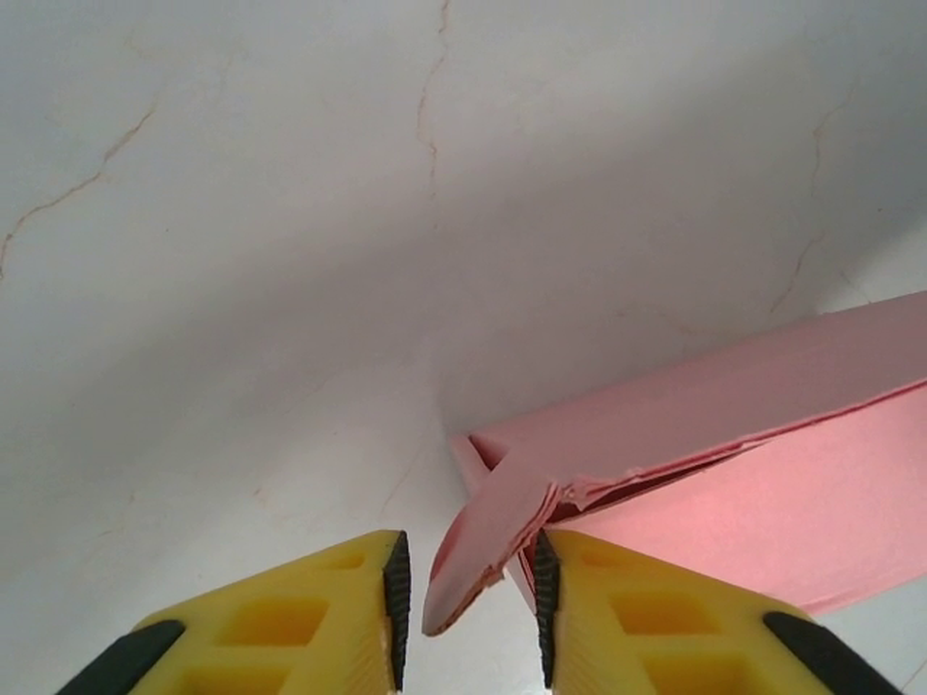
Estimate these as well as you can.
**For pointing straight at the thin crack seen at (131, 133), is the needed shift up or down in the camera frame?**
Up.

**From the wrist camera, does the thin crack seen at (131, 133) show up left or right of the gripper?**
Left.

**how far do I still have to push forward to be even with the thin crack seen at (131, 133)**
Roughly 6 inches.

